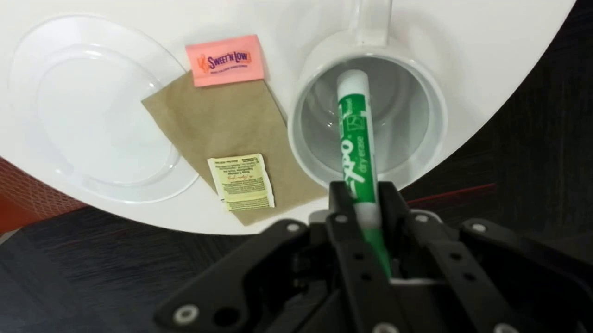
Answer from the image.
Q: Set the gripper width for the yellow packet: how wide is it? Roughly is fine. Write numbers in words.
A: Six centimetres.
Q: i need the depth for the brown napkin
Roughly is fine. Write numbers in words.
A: Thirty-one centimetres.
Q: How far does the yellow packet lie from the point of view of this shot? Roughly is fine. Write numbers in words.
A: Thirty-four centimetres.
